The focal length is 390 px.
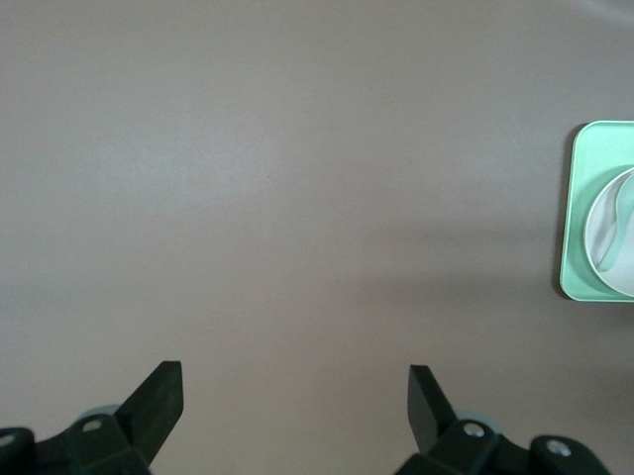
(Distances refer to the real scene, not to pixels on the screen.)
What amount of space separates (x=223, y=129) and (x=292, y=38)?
16.3 cm

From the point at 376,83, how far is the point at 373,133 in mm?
70

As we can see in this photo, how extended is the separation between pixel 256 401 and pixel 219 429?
79 mm

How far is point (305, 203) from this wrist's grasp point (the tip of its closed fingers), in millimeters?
425

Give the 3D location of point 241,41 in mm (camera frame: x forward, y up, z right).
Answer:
(546, 287, -113)

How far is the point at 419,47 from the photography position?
1.788ft

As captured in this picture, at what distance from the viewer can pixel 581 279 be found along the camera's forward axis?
1.899ft

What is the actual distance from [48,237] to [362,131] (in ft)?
1.65

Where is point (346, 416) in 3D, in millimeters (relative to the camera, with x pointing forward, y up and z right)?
(612, -279, 42)

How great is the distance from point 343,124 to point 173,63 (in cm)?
25.9

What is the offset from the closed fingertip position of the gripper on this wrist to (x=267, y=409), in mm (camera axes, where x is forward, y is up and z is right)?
(448, -206, -73)

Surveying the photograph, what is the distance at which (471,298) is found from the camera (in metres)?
0.59

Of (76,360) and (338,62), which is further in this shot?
(76,360)

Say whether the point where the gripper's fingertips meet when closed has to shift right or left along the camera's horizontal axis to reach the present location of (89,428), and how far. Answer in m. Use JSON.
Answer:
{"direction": "left", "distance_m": 0.052}

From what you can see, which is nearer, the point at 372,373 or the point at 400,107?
the point at 400,107

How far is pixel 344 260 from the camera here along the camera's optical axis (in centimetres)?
58.2

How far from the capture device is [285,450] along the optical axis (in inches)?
24.41

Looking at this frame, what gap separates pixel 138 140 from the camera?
1.846ft

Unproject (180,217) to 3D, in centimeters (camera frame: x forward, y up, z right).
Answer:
(57.6, 3.7, -20.9)

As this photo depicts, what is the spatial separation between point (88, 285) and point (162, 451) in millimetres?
296

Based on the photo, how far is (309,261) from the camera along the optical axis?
22.94 inches

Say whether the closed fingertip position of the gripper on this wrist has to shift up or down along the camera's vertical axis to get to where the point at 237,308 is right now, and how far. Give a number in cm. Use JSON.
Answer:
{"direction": "down", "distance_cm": 4.0}

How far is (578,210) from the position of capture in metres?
0.57

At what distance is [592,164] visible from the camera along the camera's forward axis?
1.840 feet

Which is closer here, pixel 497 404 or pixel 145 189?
pixel 145 189
